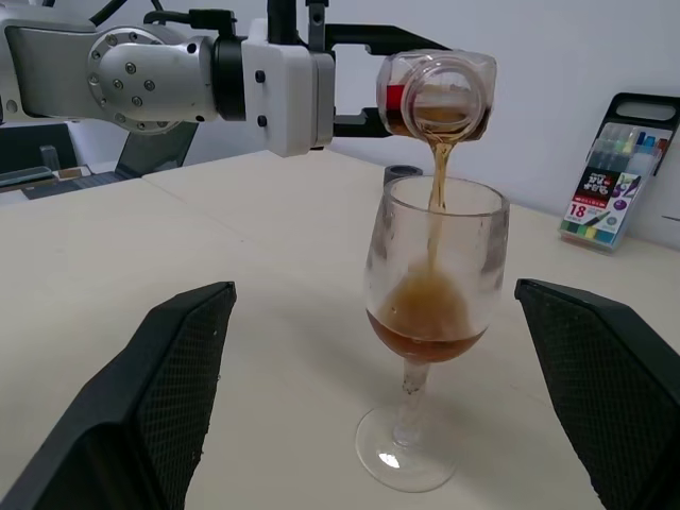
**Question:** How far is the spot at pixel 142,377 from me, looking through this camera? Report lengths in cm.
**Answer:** 6.1 centimetres

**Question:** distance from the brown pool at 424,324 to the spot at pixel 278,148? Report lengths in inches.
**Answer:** 4.6 inches

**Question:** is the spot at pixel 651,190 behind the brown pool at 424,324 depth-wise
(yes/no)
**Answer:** Yes

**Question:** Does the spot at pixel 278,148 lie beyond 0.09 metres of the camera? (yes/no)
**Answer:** Yes

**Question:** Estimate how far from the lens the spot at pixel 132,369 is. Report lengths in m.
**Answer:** 0.063 metres

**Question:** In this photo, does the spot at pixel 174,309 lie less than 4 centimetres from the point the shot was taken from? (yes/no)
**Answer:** No

